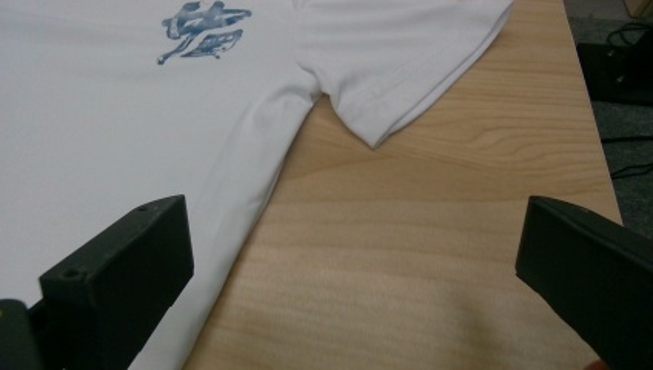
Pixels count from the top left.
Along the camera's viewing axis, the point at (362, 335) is 0.110 metres out.
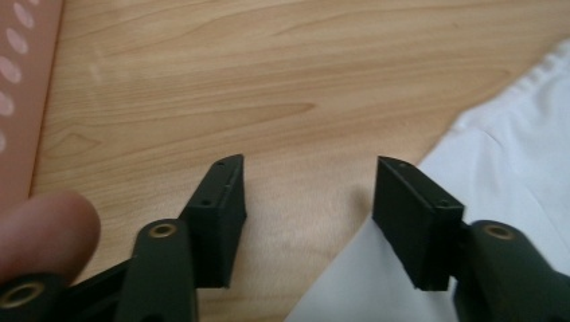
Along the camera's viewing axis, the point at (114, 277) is 0.059 metres out.
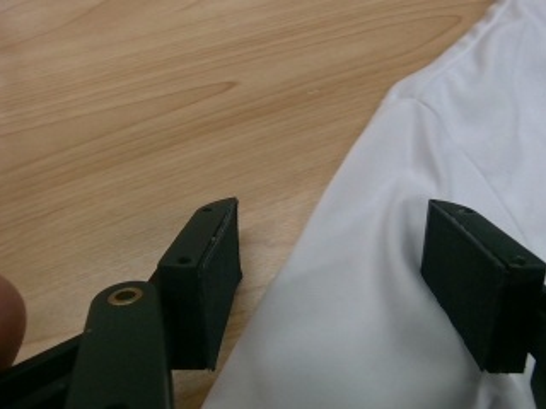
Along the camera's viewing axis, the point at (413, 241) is 0.098 metres out.
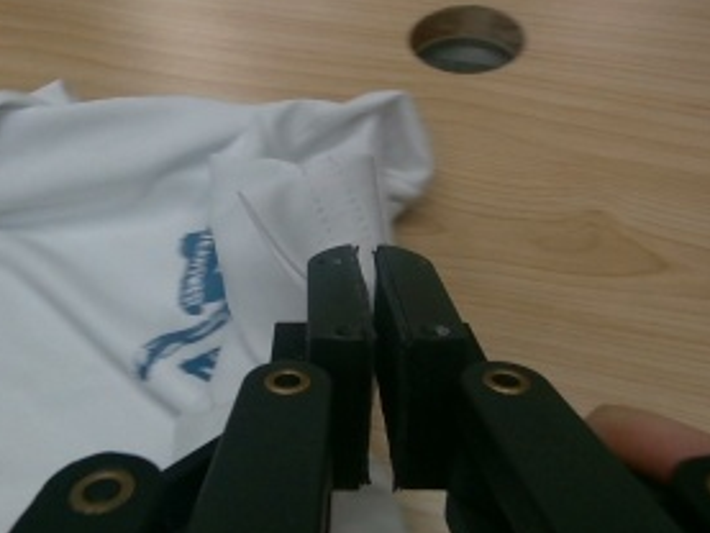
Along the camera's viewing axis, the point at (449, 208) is 0.193 metres out.
